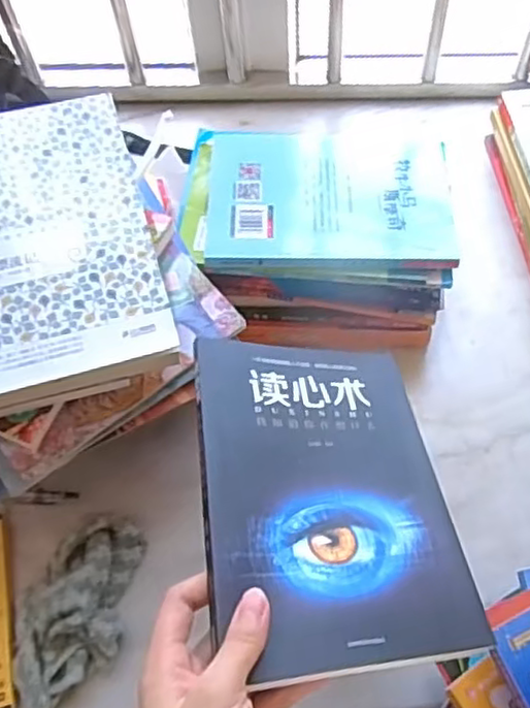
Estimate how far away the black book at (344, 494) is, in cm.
39.6
